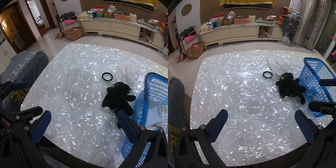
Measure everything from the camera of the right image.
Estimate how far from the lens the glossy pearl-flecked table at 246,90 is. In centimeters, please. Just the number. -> 32.7
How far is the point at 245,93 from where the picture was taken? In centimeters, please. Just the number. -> 32.0
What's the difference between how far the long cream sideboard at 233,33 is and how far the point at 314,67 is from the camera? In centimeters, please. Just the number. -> 98.7
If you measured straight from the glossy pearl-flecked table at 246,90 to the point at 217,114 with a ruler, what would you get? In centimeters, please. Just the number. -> 15.3
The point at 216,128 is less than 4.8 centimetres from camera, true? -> no
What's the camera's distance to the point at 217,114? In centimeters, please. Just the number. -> 26.1
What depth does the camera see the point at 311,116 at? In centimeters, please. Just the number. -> 25.2
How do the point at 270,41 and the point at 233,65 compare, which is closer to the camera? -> point at 233,65
